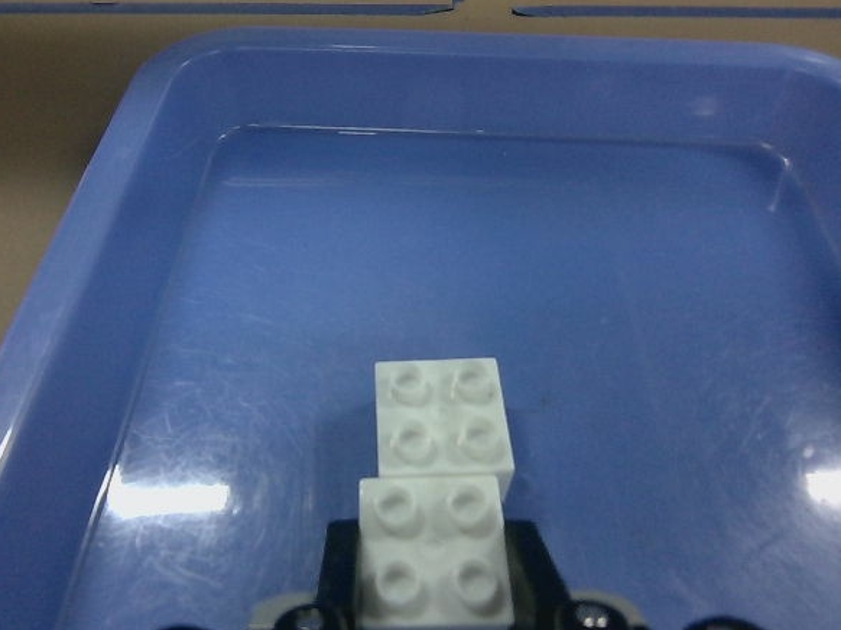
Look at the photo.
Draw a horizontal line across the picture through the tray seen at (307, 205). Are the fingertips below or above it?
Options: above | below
below
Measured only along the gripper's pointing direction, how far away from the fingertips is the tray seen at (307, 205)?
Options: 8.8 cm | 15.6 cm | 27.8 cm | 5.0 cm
8.8 cm
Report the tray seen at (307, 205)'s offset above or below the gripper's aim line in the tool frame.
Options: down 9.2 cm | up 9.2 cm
up 9.2 cm
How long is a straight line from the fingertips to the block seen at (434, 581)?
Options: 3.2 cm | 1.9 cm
1.9 cm
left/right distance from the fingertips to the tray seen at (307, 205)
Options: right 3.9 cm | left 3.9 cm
left 3.9 cm
